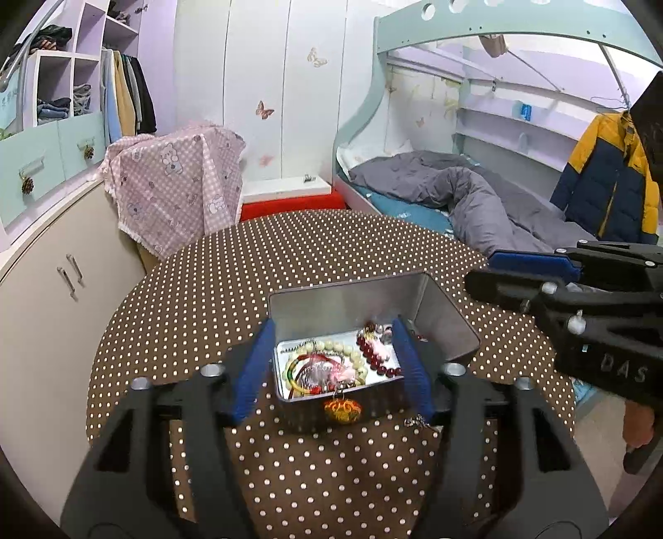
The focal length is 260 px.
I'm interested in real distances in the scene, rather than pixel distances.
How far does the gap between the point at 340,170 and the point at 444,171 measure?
30.22 inches

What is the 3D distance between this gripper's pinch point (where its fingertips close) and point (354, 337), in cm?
12.0

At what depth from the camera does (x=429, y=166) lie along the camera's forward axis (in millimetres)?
1506

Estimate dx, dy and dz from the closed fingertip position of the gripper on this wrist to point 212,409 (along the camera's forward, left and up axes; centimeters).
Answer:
(-7.4, 3.4, -0.9)

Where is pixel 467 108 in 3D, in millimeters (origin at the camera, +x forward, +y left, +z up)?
(1654, -1116, 1229)

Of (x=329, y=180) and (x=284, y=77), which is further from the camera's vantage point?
(x=329, y=180)

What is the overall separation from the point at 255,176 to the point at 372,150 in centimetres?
87.8

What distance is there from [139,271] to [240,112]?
44.75 inches

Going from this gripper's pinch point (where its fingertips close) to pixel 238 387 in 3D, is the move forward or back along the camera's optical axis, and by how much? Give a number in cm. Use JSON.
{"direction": "back", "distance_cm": 6.1}

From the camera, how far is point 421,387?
73 millimetres

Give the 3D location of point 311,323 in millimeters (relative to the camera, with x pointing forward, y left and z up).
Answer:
(223, 19, -60)

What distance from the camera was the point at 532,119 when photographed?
1.174 m

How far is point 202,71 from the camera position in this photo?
1138 millimetres

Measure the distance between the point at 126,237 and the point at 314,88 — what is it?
4.713ft

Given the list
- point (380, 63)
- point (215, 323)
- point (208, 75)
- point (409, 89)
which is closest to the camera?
point (215, 323)

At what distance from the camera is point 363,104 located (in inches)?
62.67

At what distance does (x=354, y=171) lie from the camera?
151.9cm

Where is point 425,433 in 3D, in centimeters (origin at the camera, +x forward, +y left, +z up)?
(15.6, -7.2, -13.9)

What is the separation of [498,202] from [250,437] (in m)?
1.108

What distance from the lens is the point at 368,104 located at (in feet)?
5.227

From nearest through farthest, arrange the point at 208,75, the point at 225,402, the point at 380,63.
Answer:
1. the point at 225,402
2. the point at 208,75
3. the point at 380,63

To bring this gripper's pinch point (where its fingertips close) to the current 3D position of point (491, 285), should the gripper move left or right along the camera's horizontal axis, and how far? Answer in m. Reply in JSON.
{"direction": "right", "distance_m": 0.077}

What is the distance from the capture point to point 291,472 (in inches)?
5.11

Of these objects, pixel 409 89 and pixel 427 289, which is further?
pixel 409 89

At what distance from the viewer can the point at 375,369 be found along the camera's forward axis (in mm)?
208

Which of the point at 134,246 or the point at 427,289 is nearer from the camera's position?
the point at 427,289

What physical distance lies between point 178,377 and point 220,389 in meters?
0.170
